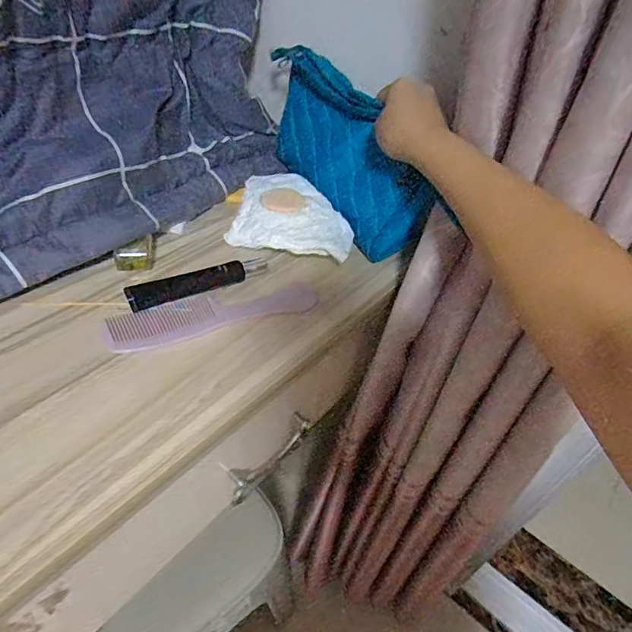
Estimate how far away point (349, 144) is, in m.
0.547
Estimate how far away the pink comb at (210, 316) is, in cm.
47.1
